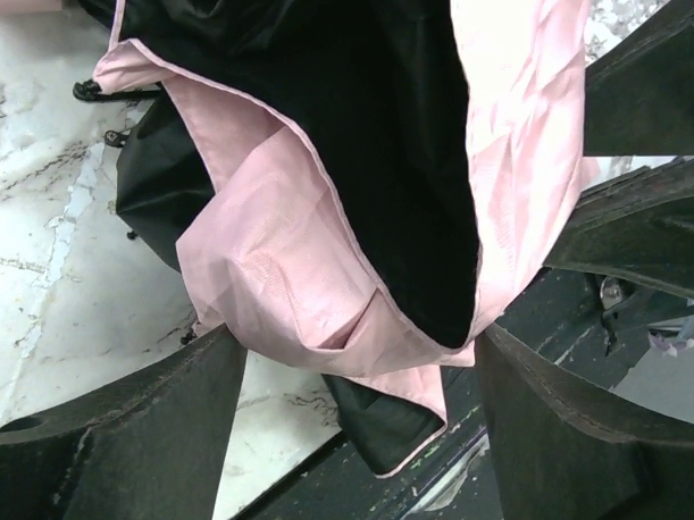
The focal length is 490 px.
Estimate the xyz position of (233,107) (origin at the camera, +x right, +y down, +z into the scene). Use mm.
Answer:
(-30, -40, 133)

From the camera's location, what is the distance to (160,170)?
0.16 m

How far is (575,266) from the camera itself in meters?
0.14

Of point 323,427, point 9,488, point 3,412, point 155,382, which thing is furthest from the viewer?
point 323,427

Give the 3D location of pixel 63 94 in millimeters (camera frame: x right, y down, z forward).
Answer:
(-108, -63, 195)

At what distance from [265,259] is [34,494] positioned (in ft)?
0.22

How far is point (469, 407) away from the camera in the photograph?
1.008ft

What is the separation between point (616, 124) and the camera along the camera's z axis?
15.5cm

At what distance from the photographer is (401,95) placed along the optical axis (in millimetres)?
107

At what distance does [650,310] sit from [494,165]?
386 millimetres

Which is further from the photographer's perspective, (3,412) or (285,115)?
(3,412)

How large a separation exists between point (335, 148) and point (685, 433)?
3.50 inches

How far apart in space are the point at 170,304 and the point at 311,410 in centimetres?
8.8

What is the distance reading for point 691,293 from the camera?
0.436ft

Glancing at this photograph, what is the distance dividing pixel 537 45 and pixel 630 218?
5.3cm

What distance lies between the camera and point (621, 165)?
367mm

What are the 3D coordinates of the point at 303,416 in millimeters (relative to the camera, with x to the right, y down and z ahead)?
(-21, 78, 247)

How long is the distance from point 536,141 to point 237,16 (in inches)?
3.00

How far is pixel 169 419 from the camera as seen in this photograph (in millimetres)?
97

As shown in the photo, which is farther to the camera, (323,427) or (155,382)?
(323,427)

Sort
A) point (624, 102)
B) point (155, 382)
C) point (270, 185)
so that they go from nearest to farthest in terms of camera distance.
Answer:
point (155, 382)
point (270, 185)
point (624, 102)

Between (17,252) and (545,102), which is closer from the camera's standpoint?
(545,102)

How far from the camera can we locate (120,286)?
20.5 centimetres
